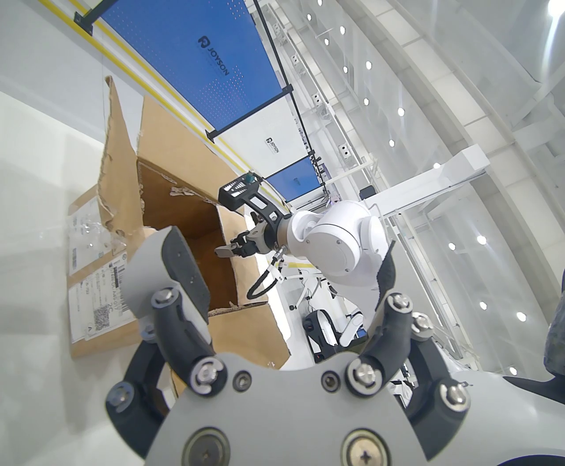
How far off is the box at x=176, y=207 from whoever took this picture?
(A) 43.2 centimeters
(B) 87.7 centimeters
A
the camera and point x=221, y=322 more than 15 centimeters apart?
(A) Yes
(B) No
A
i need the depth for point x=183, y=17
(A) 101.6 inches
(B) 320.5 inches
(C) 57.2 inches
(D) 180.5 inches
C
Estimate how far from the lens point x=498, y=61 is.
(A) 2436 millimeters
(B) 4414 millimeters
B
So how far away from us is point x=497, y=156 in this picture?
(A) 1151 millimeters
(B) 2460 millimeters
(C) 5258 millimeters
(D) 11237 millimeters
C
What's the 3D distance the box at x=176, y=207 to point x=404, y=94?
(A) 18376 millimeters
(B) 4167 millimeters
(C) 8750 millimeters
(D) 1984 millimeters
C
